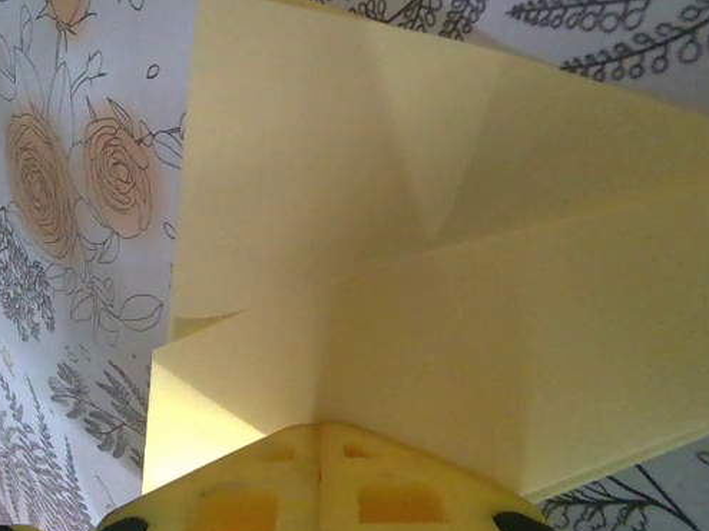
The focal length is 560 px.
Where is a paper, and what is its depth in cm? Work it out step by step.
Pixel: (456, 245)
Opposite edges: (452, 459), (494, 52)
Span in the image = √((494 − 452)² + (459 − 52)²) = 409 px
True span ≈ 5.1 cm
Depth = focal length × true span / span in the image = 560 × 5.1 / 409 = 7.0 cm
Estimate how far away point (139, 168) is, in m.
0.11
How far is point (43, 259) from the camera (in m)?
0.16
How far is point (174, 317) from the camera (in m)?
0.10
